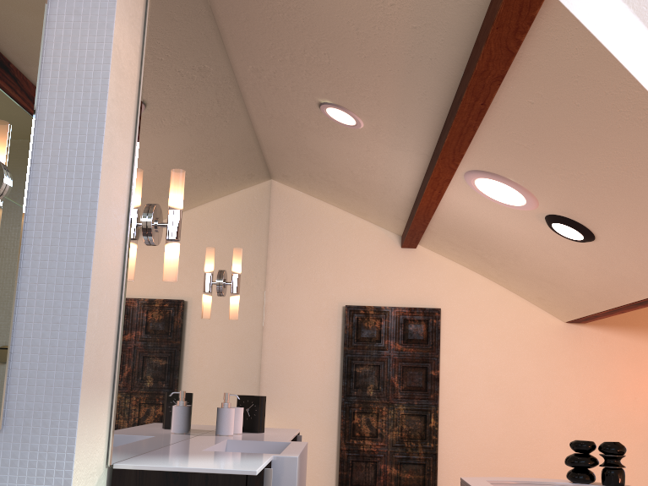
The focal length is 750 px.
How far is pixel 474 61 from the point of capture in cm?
235

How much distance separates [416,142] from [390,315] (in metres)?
1.93

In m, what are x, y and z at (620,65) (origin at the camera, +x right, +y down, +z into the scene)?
(0.81, -0.48, 2.10)

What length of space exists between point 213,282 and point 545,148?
4.69ft

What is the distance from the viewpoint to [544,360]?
198 inches

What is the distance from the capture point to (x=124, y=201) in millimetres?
1941

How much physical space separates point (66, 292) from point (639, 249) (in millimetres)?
2463

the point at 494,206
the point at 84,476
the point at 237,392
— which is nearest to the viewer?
the point at 84,476

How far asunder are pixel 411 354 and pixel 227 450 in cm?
240

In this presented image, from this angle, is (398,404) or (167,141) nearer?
(167,141)

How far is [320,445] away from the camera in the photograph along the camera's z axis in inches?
195

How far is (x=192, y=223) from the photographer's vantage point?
2.71 meters

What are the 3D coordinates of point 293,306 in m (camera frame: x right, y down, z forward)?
(-0.21, 0.44, 5.15)

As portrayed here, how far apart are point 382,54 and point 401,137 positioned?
0.72 m

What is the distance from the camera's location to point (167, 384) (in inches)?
94.5

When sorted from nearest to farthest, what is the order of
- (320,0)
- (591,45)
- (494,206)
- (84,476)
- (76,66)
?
1. (84,476)
2. (76,66)
3. (591,45)
4. (320,0)
5. (494,206)

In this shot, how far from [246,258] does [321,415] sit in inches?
56.2

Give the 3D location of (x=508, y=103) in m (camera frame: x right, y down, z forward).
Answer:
(0.63, -0.47, 2.62)

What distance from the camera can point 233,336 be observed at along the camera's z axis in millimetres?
3782

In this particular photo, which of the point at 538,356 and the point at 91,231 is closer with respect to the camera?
the point at 91,231

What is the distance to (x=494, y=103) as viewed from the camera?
8.76ft

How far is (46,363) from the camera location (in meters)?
1.66

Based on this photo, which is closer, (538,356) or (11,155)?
(11,155)
